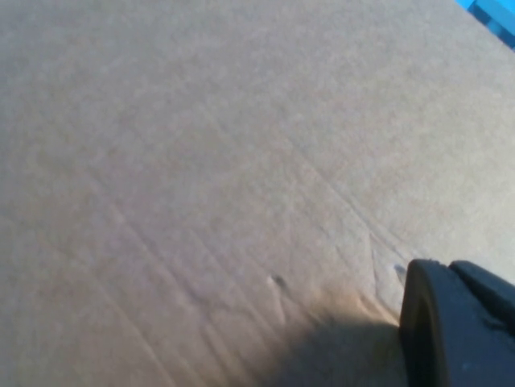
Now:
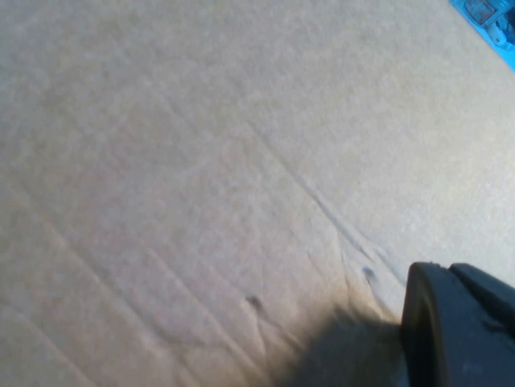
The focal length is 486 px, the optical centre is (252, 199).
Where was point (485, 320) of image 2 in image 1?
on the gripper
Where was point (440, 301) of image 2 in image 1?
on the gripper
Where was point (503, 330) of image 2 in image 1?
on the gripper
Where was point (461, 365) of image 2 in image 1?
on the gripper
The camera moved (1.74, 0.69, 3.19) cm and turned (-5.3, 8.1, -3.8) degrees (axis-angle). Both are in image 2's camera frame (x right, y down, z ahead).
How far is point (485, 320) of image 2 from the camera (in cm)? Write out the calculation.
Match in image 1: it moves with the camera, so can't triangulate
Depth ~ 8.9 cm
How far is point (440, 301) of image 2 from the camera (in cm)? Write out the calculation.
Match in image 1: it moves with the camera, so can't triangulate
Depth ~ 9.5 cm
